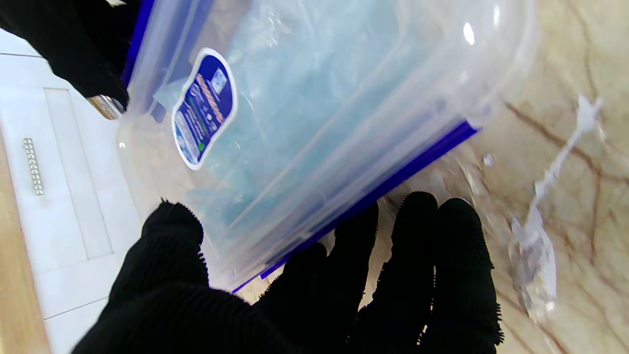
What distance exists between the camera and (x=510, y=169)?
0.11 m

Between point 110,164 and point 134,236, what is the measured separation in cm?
11.1

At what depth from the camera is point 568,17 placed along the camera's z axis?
97mm

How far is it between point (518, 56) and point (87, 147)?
1.547 feet

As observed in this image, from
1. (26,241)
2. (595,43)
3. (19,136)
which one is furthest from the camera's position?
(19,136)

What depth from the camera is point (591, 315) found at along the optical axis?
0.332 feet

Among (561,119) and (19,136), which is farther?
(19,136)

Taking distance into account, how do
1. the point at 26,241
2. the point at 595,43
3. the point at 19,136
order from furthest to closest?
the point at 19,136 > the point at 26,241 > the point at 595,43

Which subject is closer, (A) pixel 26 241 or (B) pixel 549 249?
(B) pixel 549 249

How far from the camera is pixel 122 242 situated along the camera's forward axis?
1.151 ft

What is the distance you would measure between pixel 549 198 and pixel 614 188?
0.061 feet

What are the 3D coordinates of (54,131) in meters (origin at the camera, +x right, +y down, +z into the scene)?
(-0.338, -0.073, 0.353)

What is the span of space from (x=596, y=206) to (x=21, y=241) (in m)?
0.47

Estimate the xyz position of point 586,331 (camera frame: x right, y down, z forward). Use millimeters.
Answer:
(109, 57, 103)

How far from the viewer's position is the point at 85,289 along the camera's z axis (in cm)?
31.0

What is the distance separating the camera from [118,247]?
13.65 inches

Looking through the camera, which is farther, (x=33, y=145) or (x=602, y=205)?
(x=33, y=145)

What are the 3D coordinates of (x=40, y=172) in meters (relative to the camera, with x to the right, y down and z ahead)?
(-0.330, -0.017, 0.327)

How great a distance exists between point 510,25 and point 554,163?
2.28 inches

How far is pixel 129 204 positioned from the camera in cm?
37.4

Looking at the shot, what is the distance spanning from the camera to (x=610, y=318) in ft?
0.32

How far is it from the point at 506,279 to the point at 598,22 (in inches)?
4.05

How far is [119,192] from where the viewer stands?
37.3 cm
